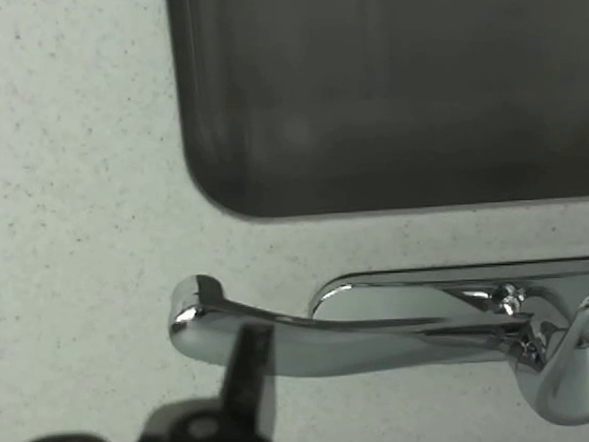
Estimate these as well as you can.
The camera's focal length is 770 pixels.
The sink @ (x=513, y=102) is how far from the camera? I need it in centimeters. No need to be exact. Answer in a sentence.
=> From where the picture was taken, the sink @ (x=513, y=102) is about 55 centimeters away.
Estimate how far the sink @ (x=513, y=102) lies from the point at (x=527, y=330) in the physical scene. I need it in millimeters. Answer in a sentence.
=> A straight line from the point at (x=527, y=330) to the sink @ (x=513, y=102) would be 203 millimeters long.
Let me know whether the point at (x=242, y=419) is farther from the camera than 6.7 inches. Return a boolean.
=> false
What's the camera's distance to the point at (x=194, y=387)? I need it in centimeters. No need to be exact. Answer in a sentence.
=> The estimated depth of the point at (x=194, y=387) from the camera is 48 centimeters.
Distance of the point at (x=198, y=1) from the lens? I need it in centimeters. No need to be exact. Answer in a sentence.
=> Along the camera's viewing axis, the point at (x=198, y=1) is 51 centimeters out.
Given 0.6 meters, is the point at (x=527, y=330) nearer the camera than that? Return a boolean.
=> true
